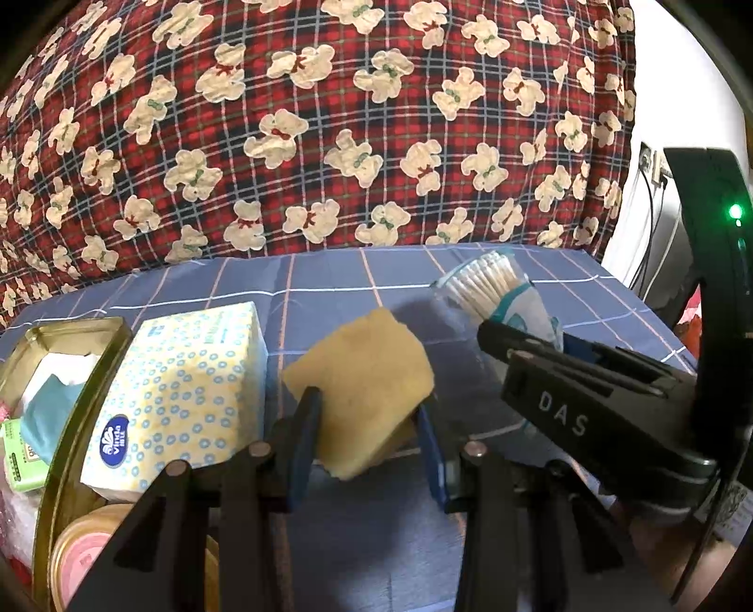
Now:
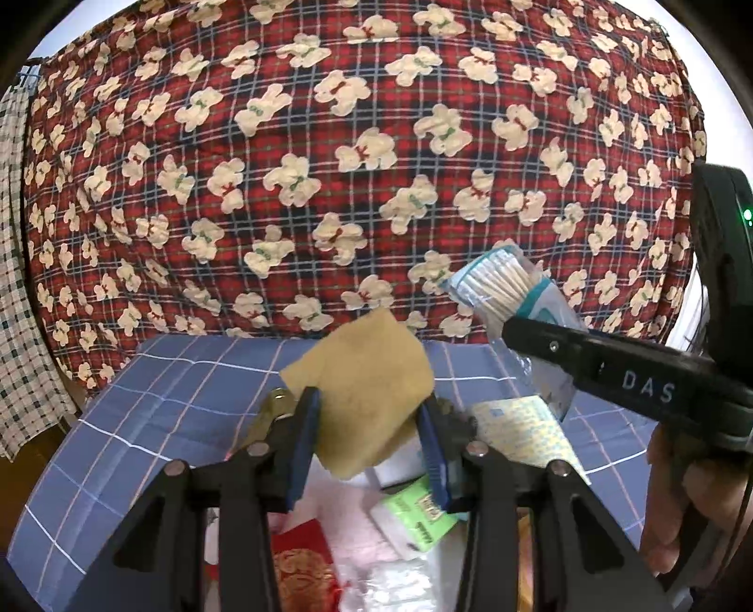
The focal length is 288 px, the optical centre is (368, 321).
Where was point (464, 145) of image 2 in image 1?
[205, 28]
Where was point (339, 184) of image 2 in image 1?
[93, 118]
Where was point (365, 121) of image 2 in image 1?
[113, 52]
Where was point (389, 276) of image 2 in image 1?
[147, 191]
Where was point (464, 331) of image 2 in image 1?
[257, 240]
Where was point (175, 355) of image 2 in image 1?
[25, 321]
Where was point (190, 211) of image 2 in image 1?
[16, 187]
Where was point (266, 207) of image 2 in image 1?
[51, 163]
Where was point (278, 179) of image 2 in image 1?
[57, 134]
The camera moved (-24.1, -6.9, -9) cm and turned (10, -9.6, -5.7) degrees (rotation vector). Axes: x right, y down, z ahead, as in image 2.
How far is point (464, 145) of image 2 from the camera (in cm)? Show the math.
Match in image 1: (205, 28)
Lens distortion: too large to triangulate
Depth by eye ≈ 30.9 cm
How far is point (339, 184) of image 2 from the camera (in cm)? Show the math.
Match in image 1: (93, 118)
Lens distortion: too large to triangulate
Depth by eye ≈ 33.5 cm
